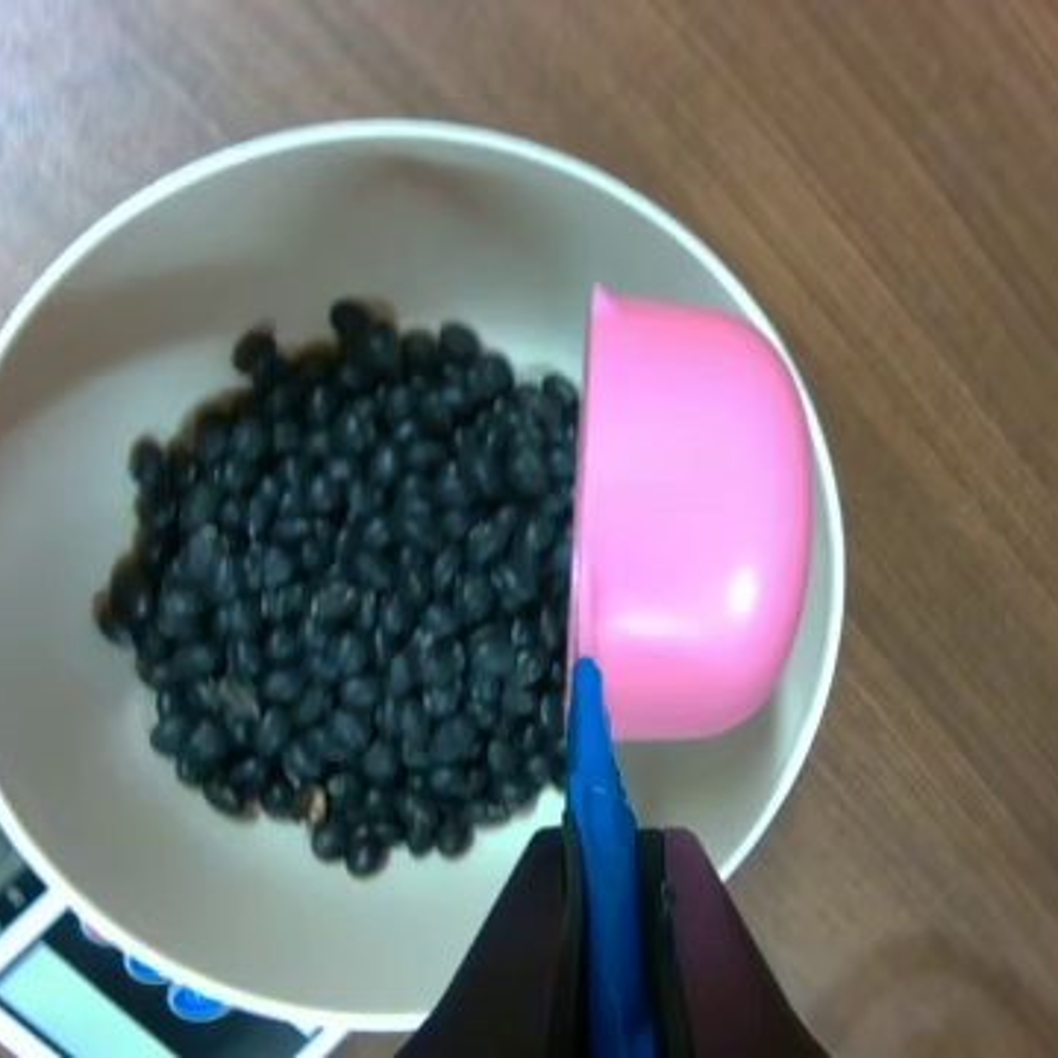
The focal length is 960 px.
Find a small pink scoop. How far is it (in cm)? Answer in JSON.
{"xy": [692, 545], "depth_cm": 12.3}
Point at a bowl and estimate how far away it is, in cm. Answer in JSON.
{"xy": [442, 218], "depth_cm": 20.7}
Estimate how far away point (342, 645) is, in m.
0.21
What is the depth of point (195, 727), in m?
0.20
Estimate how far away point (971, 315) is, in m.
0.34
